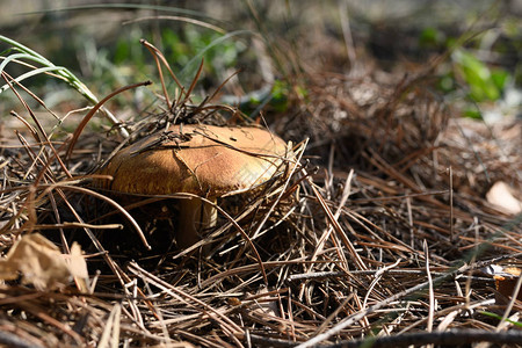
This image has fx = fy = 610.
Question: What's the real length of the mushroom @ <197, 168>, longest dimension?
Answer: about 7.5 centimeters

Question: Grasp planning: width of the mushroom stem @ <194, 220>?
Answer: about 1.5 centimeters

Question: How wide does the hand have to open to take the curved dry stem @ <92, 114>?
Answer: about 0.2 centimeters

